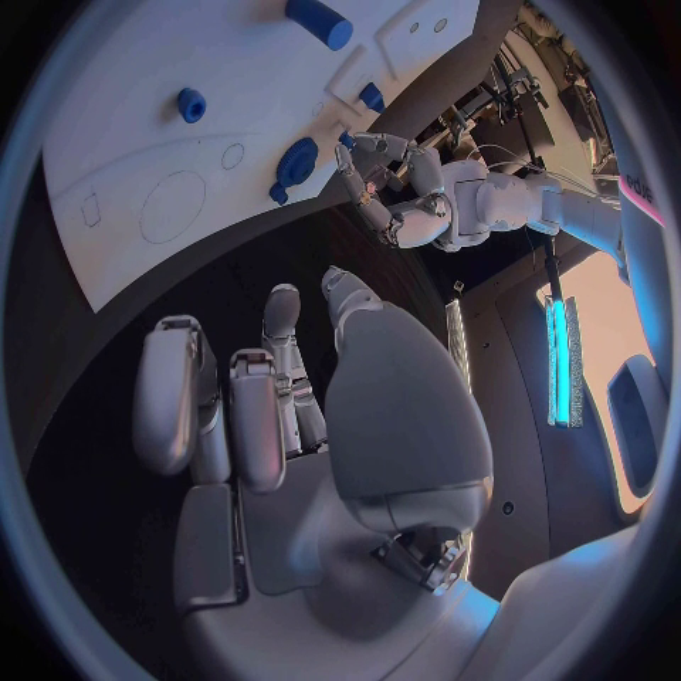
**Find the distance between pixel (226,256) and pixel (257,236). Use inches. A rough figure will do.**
Around 3 inches.

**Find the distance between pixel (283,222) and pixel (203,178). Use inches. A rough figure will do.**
Around 11 inches.

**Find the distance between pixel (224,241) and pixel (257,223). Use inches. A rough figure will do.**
Around 3 inches.

